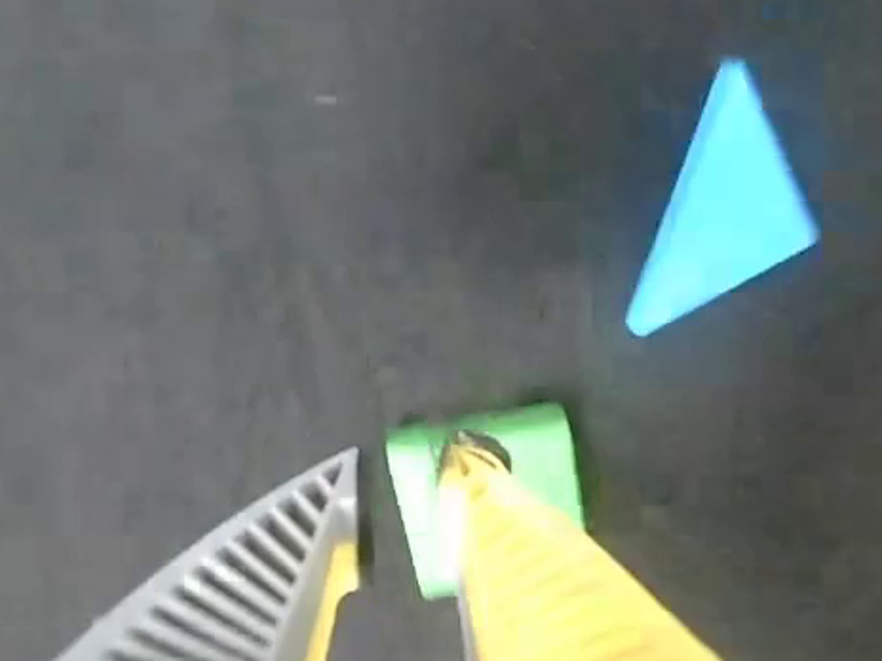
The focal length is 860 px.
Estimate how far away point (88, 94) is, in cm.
14.6
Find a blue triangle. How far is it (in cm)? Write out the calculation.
Pixel: (728, 211)
Edges: (672, 192), (813, 244)
Apparent span = √((813 - 672)² + (244 - 192)²) = 150 px
Physical span ≈ 2.5 cm
Distance = focal length × physical span / apparent span = 860 × 2.5 / 150 = 14.3 cm
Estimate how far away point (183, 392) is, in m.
0.16
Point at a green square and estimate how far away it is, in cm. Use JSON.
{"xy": [536, 451], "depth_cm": 16.0}
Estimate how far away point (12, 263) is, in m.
0.16
